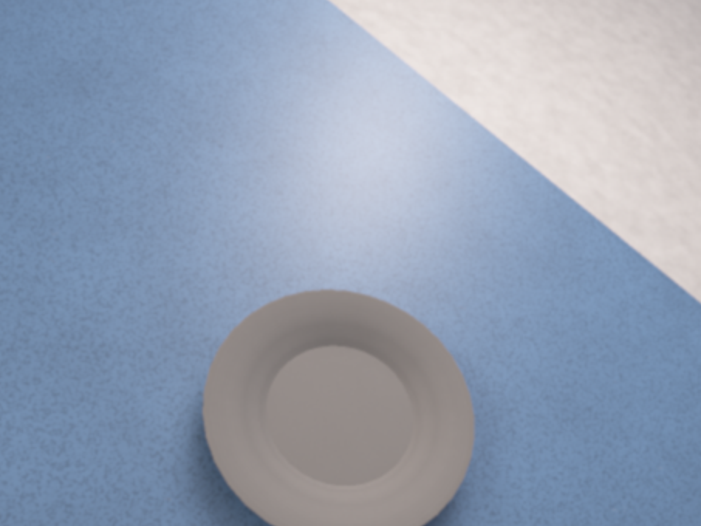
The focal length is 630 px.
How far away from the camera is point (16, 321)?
0.346 m

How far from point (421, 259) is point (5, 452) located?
0.878 feet

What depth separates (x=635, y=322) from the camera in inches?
17.69

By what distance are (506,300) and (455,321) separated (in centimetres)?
4.6

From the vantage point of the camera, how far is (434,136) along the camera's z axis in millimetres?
521

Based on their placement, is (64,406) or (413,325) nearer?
(64,406)

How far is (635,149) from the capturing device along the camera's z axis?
77.38 inches

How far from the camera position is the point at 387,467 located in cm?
33.6

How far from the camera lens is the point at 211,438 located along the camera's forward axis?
31.4 centimetres

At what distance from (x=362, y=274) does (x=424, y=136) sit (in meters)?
0.158

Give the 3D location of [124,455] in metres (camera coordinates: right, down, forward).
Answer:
(-0.111, 0.096, 0.315)

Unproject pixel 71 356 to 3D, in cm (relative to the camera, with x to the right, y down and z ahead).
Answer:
(-14.6, 5.0, 34.0)

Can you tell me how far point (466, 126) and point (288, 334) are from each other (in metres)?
0.272

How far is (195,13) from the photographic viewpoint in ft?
1.777

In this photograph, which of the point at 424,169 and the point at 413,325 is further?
the point at 424,169

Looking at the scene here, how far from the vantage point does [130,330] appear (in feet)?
1.171

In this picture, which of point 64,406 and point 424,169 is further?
point 424,169
